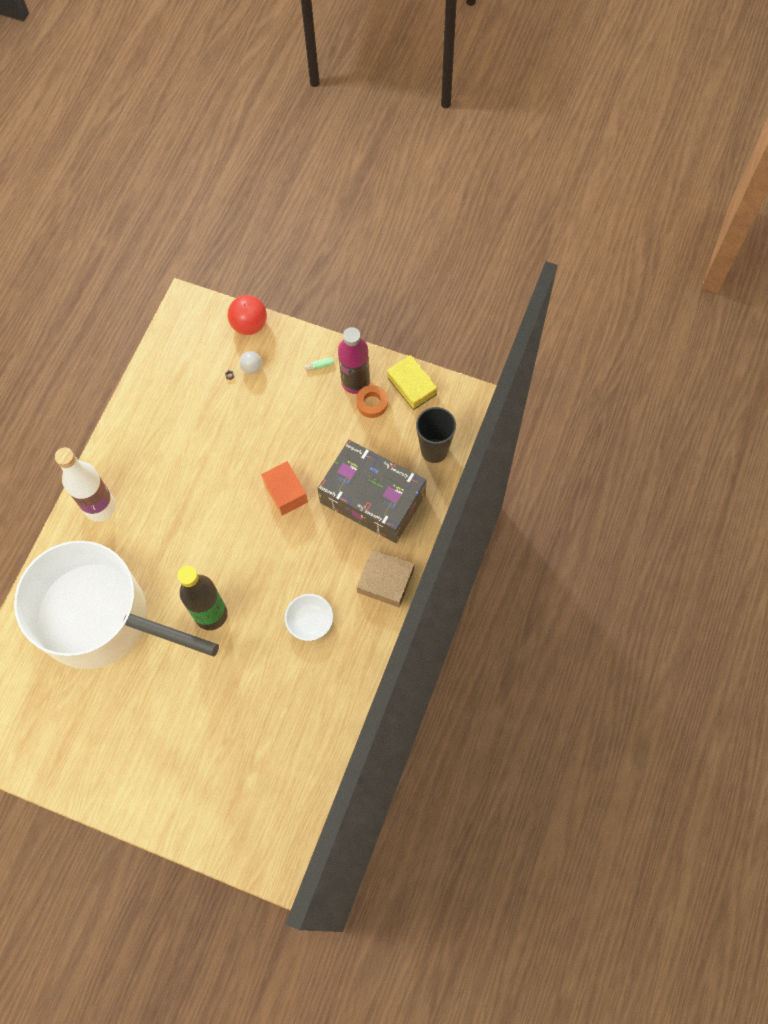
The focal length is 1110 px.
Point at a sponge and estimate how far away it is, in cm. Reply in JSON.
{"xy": [412, 382], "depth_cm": 209.6}
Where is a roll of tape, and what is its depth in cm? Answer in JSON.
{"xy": [375, 393], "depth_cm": 210.9}
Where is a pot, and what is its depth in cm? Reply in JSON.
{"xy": [88, 607], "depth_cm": 197.9}
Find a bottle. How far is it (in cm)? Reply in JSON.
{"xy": [353, 361], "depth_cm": 200.7}
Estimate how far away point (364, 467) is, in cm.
199.1
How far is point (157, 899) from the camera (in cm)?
239.9
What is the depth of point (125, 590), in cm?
198.9
